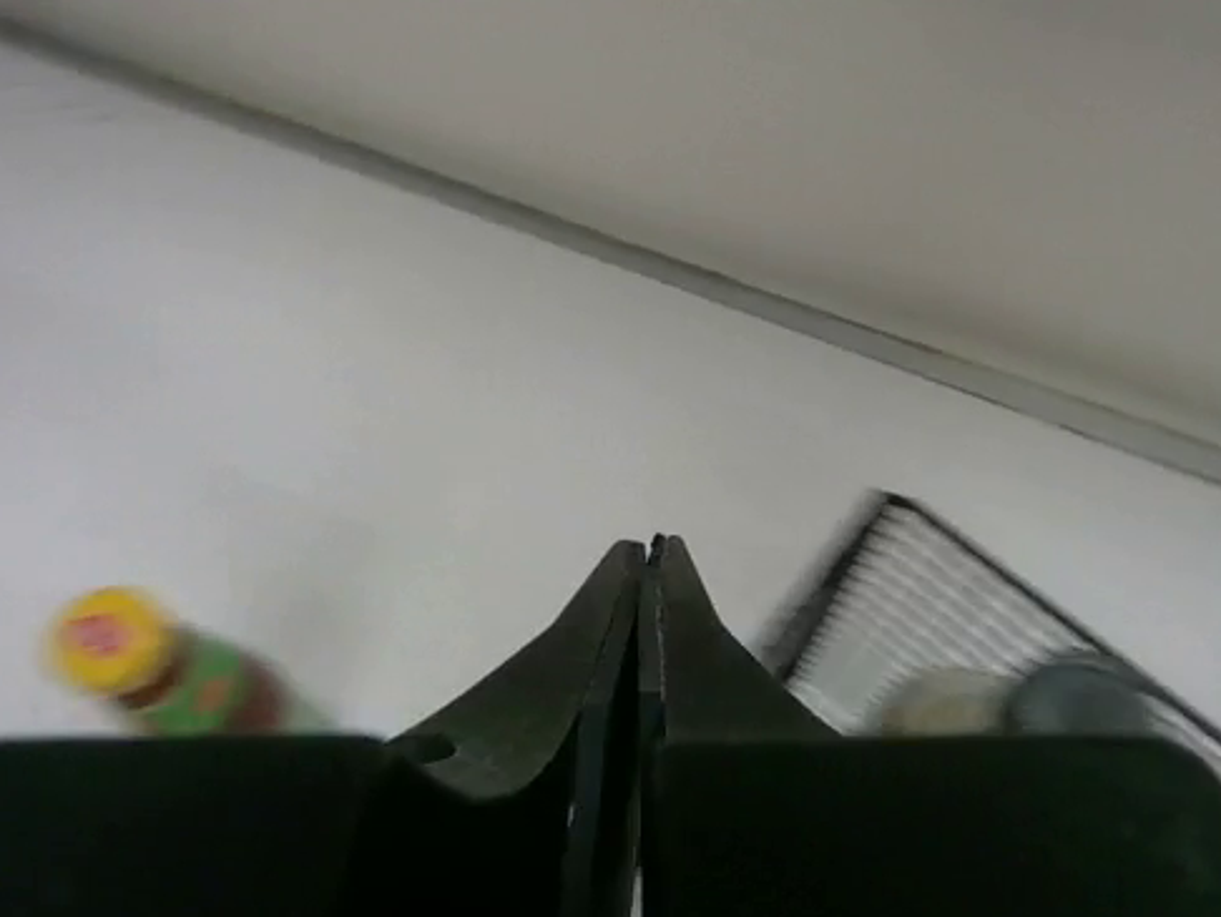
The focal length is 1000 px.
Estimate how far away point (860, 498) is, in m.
0.549
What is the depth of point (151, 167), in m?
0.638
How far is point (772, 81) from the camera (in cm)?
49.0
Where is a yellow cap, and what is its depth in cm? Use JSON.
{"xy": [114, 631], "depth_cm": 30.1}
